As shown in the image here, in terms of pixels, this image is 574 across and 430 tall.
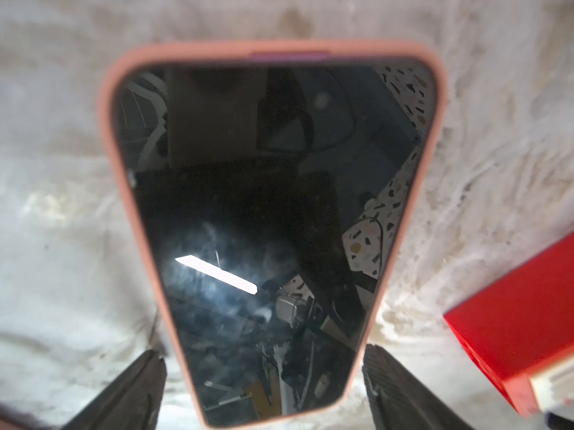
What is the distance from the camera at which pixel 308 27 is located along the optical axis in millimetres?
54

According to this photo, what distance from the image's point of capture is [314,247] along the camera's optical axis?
83 mm

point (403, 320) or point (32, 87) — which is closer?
point (32, 87)

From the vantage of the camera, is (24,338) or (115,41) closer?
(115,41)

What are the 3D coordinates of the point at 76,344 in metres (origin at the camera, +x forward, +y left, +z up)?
(0.079, 0.077, -0.044)

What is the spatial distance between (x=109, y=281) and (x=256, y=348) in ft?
0.207

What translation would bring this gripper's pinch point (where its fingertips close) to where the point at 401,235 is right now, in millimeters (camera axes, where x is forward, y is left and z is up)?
(0, -51, 46)

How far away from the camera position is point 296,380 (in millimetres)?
122

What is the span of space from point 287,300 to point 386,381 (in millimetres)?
39

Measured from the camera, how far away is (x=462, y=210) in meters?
0.096

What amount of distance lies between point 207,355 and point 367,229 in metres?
0.080

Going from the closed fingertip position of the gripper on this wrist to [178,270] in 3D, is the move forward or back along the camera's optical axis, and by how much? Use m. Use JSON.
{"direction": "back", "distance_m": 0.020}

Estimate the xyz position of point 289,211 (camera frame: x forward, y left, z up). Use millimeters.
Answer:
(74, 0, 1)

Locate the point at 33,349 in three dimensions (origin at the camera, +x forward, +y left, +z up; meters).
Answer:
(0.075, 0.090, -0.044)

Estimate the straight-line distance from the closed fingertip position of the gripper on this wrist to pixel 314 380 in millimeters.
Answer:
50

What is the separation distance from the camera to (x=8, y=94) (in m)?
0.044

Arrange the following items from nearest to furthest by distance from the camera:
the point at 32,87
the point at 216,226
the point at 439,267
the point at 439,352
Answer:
the point at 32,87 < the point at 216,226 < the point at 439,267 < the point at 439,352

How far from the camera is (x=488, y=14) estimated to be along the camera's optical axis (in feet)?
0.212

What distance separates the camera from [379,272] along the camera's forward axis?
0.325 ft

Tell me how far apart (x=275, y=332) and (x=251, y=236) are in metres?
0.048

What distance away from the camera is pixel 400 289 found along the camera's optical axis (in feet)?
0.360

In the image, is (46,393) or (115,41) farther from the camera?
(46,393)

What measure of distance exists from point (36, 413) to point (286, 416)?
4.77 inches

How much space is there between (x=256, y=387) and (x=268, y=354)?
0.082 ft

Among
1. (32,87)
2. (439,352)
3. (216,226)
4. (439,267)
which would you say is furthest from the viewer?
(439,352)

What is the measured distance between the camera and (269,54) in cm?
5.4

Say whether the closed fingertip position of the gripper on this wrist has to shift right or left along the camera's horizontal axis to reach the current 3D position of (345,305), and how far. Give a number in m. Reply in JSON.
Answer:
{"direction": "right", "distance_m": 0.033}
